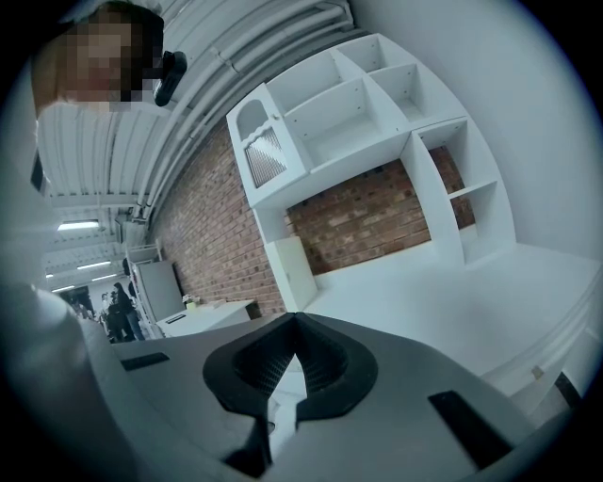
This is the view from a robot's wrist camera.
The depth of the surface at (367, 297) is 469 mm.
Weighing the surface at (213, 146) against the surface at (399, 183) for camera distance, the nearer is the surface at (399, 183).
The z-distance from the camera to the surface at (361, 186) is 688 mm.
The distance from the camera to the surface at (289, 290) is 554 mm.
